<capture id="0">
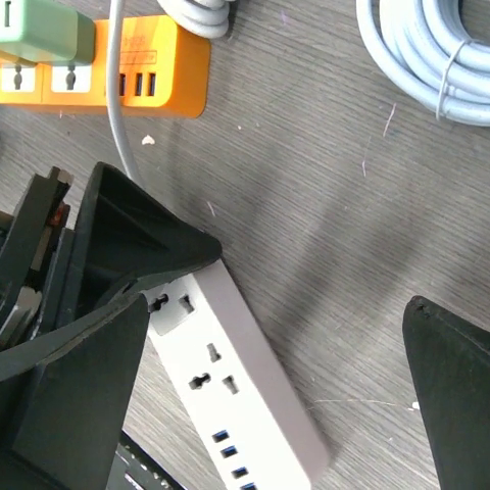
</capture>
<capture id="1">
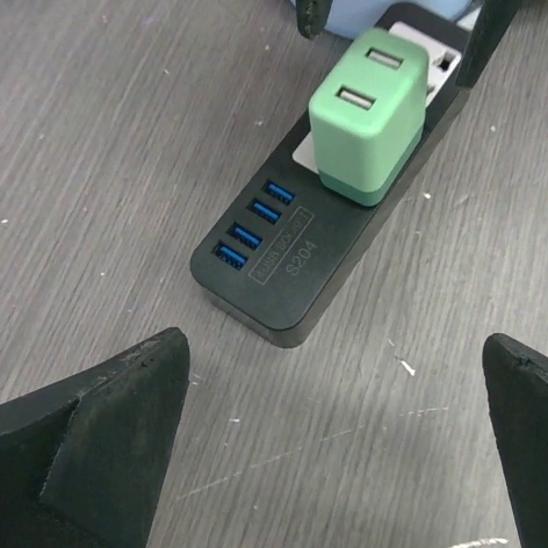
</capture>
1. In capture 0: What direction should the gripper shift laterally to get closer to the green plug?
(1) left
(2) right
1
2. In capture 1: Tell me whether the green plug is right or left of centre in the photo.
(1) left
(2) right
2
